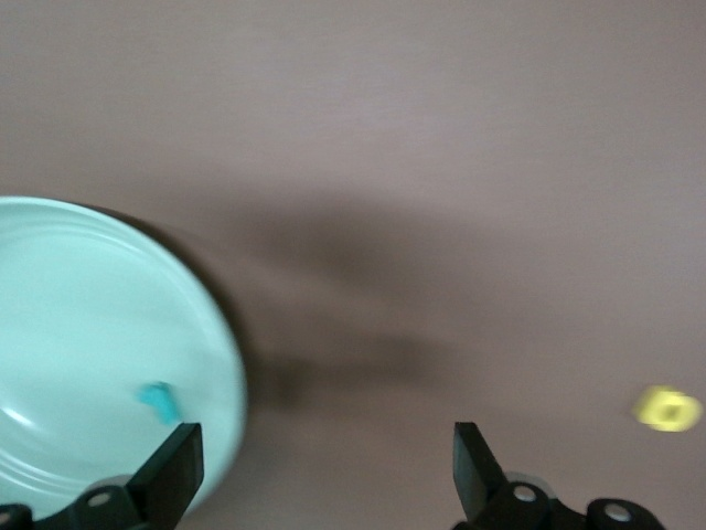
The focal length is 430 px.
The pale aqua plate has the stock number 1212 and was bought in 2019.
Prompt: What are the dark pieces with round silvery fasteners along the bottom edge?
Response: The gripper's fingers

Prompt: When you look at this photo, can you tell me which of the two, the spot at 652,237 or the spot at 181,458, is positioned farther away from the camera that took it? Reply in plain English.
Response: Depth comparison of the spot at 652,237 and the spot at 181,458: the farther is the spot at 652,237.

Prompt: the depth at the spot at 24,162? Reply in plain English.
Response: The spot at 24,162 appears at a camera distance of 221 mm.

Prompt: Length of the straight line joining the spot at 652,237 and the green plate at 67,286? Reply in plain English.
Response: A straight line from the spot at 652,237 to the green plate at 67,286 would be 322 mm long.

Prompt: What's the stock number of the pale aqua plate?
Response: 1212

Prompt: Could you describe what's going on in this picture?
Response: A gripper with two black fingers is held open above a plain greyish-brown surface. On the left is a pale aqua plate with a small blue-green object on it, and a small yellow piece with a hole in it lies off to the right. The view is a bit blurry, and soft shadows fall across the middle.

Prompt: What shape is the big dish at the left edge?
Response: Round

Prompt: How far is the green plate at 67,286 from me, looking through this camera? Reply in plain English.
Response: The range from the camera to the green plate at 67,286 is 233 mm.

